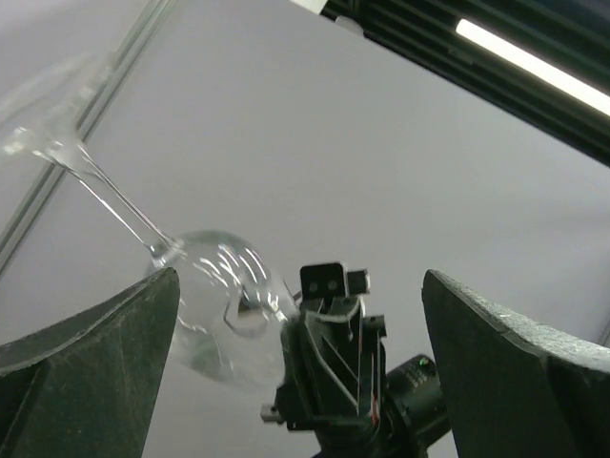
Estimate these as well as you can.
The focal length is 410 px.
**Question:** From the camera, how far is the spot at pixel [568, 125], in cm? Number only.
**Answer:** 251.1

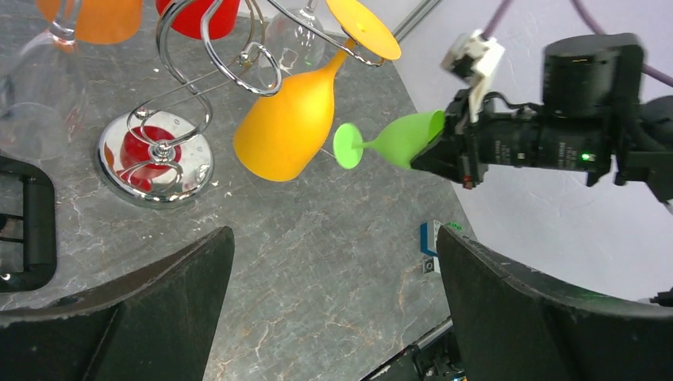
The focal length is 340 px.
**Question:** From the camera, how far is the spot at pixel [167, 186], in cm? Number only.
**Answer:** 44.9

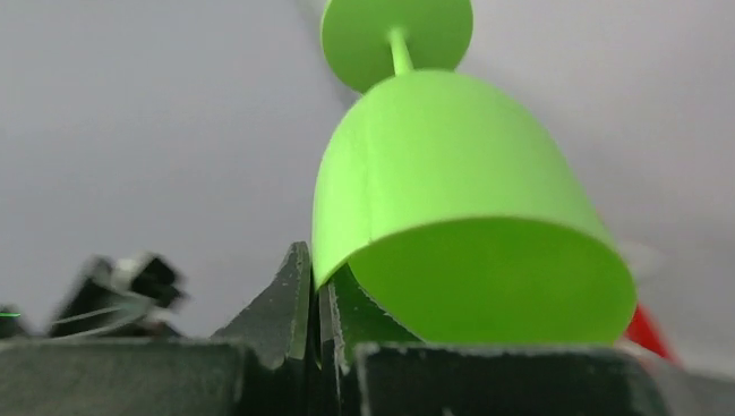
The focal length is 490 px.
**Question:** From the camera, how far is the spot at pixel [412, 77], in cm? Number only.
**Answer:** 15.3

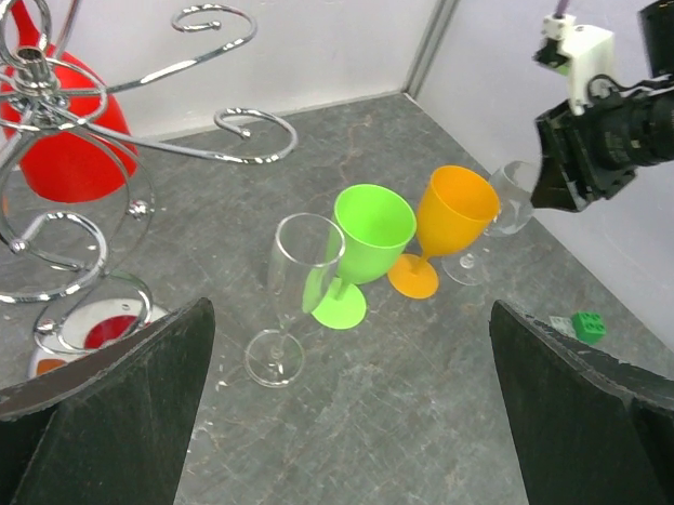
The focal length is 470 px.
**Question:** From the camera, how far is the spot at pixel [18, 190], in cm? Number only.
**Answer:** 57.7

